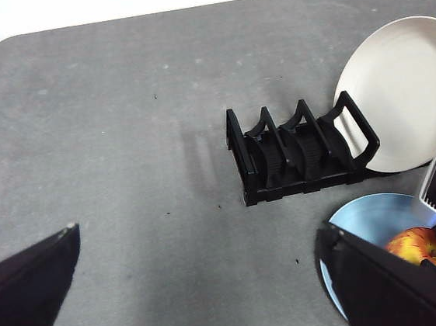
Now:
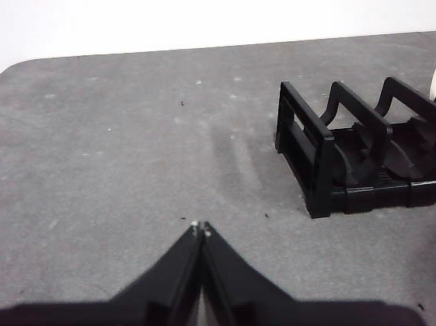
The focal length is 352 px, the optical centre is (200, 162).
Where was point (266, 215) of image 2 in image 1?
[219, 206]
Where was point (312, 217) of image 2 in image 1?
[247, 205]
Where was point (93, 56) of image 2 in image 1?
[65, 29]
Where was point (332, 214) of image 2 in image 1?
[258, 202]
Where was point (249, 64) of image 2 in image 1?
[208, 37]
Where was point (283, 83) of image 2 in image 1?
[227, 109]
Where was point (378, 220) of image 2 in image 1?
[284, 205]
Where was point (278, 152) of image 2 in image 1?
[228, 149]
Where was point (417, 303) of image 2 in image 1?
[295, 259]
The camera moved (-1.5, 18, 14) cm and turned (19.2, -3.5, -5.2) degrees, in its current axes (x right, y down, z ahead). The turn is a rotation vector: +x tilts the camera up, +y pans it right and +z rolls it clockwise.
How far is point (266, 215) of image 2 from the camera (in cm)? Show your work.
In image 1: (219, 206)
Lens distortion: small
With the camera's turn undone = (219, 206) rotated by (-19.2, 3.5, 5.2) degrees = (234, 339)
Disparity in y = 339 - 215 = 124 px
Pixels from centre = 339 - 162 = 177 px
Depth = (focal length * move down - pixels from centre * move ahead) / disparity = (352 * 18 - 177 * 14) / 124 = (6336 - 2478) / 124 = 3858 / 124 = 31.1 cm
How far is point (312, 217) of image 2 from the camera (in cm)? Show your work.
In image 1: (247, 205)
Lens distortion: small
With the camera's turn undone = (247, 205) rotated by (-19.2, 3.5, 5.2) degrees = (265, 342)
Disparity in y = 342 - 217 = 125 px
Pixels from centre = 342 - 162 = 180 px
Depth = (focal length * move down - pixels from centre * move ahead) / disparity = (352 * 18 - 180 * 14) / 125 = (6336 - 2520) / 125 = 3816 / 125 = 30.5 cm
